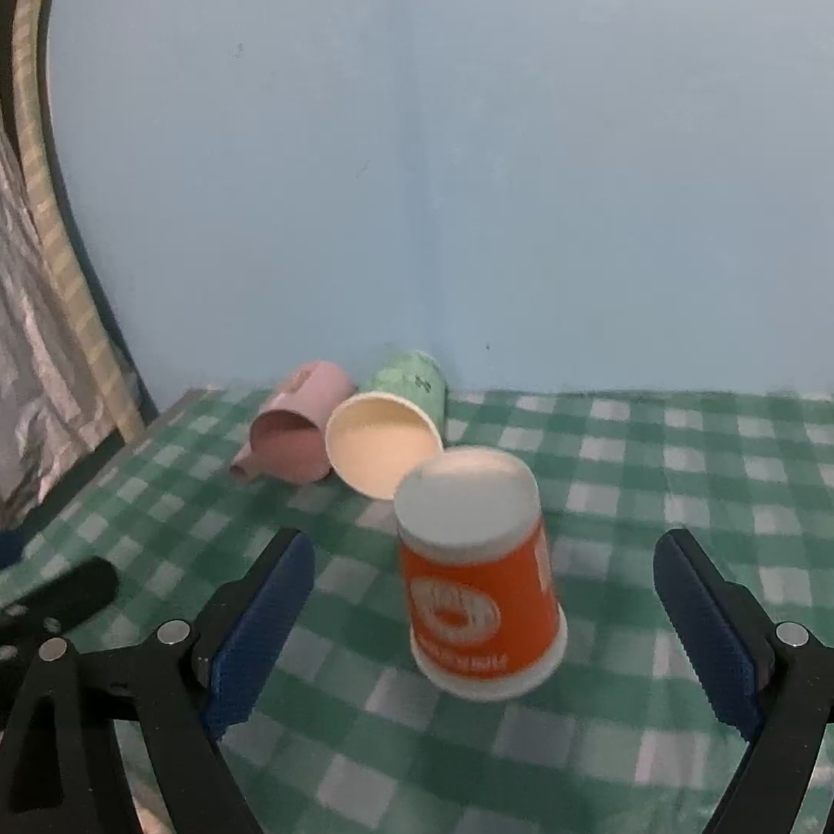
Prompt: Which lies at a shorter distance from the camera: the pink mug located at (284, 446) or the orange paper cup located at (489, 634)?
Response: The orange paper cup is closer.

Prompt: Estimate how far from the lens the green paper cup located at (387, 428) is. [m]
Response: Roughly 0.35m from the viewpoint.

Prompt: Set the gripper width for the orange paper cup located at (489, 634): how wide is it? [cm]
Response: Approximately 6cm.

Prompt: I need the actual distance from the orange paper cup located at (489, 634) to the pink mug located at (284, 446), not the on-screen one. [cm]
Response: Around 27cm.

